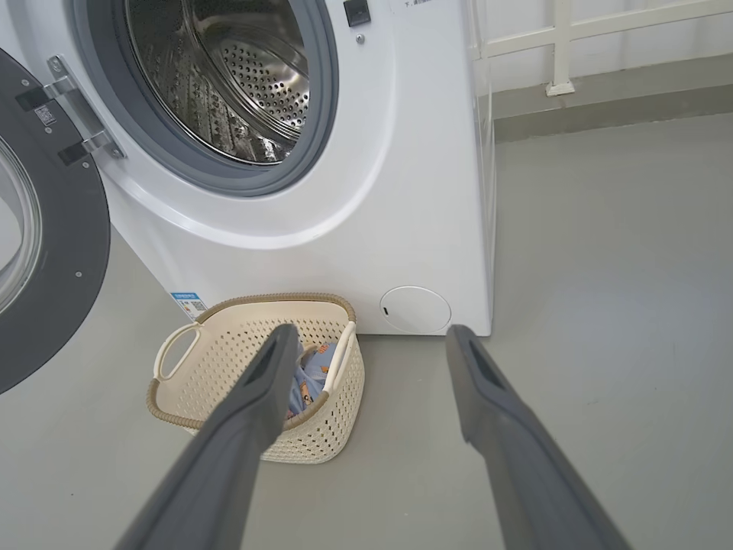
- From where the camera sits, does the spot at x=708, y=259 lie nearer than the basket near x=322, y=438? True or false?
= false
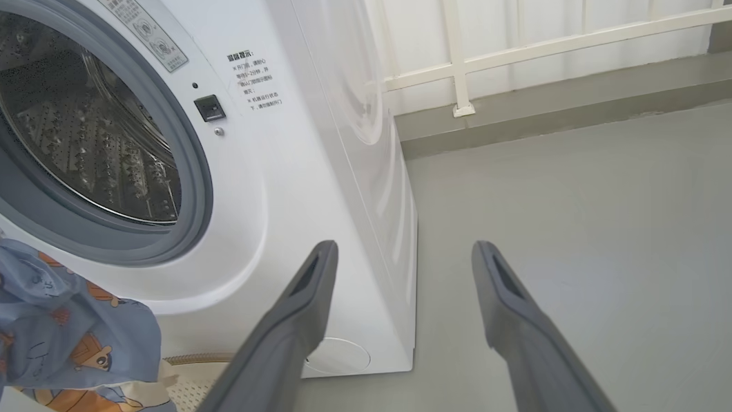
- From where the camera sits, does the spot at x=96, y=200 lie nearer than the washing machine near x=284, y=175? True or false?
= false
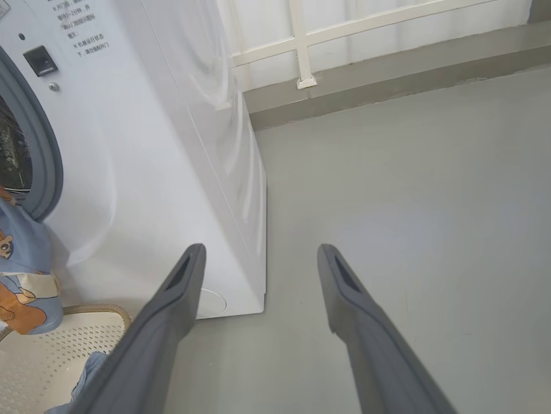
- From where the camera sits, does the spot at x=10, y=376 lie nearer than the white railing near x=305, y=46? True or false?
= true
